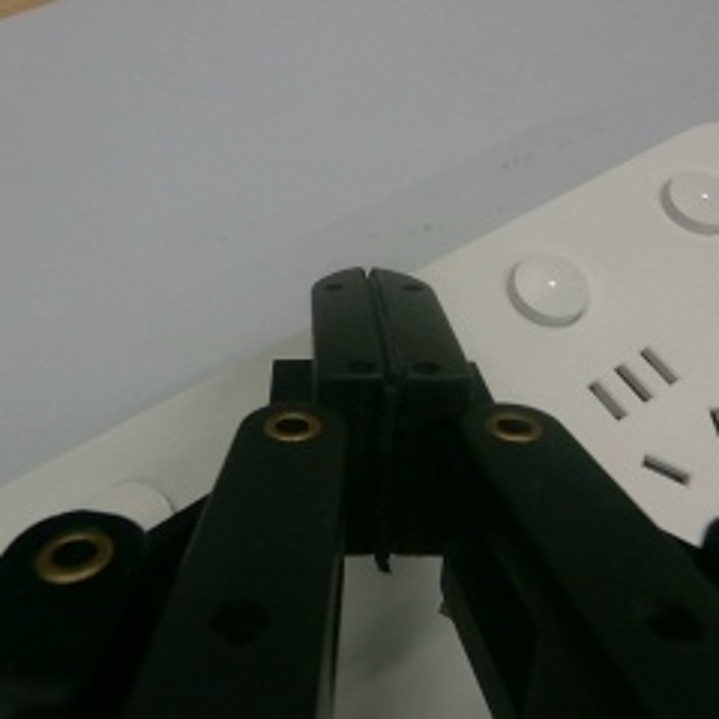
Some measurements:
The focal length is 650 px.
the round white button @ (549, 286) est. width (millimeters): 16
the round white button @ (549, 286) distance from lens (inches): 4.8
